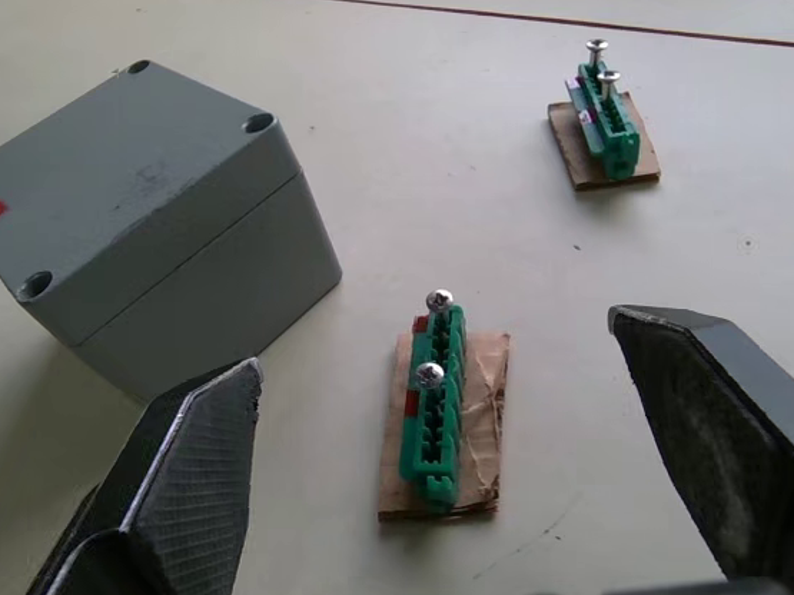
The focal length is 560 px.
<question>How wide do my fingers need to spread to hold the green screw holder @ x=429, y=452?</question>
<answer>Roughly 1.3 cm.</answer>
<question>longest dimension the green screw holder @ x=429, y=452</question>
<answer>Roughly 5.0 cm.</answer>
